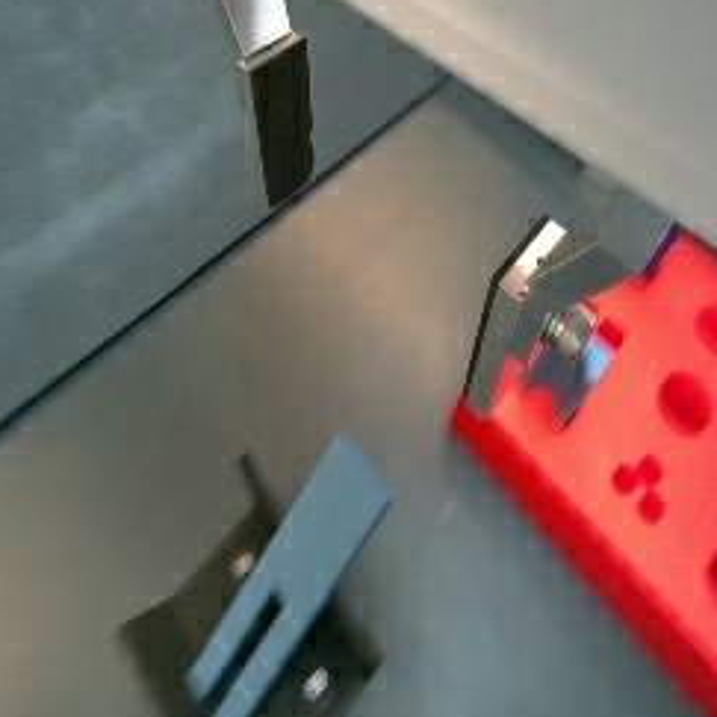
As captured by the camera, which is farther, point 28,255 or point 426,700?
point 28,255

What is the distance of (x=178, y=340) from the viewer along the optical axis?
15.49 inches

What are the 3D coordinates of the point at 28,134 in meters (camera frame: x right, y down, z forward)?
(-0.252, -0.129, 0.346)

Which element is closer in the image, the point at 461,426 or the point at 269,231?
the point at 461,426

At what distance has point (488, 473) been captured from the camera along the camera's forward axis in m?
0.363

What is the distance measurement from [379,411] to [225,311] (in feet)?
0.499

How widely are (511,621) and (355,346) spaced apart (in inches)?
7.86

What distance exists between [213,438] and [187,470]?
0.027m

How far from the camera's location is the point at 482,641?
0.315m

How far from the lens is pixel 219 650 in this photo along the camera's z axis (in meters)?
0.274

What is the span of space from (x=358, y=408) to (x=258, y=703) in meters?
0.175

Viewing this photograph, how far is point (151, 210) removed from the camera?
393 millimetres

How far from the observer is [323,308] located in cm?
41.5

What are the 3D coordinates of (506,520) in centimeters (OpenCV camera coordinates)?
(11.2, 9.2, 34.9)

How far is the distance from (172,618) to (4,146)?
289mm

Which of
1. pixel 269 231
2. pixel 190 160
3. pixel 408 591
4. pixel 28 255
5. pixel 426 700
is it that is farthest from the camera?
pixel 269 231

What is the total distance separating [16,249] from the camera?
347mm

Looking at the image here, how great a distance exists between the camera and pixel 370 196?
0.471 m

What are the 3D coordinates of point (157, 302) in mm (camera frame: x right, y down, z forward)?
(-176, -37, 400)

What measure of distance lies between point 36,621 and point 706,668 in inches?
16.94

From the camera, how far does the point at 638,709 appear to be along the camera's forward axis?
0.998 ft

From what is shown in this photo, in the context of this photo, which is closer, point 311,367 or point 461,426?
point 461,426

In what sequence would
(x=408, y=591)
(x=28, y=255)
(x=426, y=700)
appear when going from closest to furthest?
(x=426, y=700)
(x=408, y=591)
(x=28, y=255)
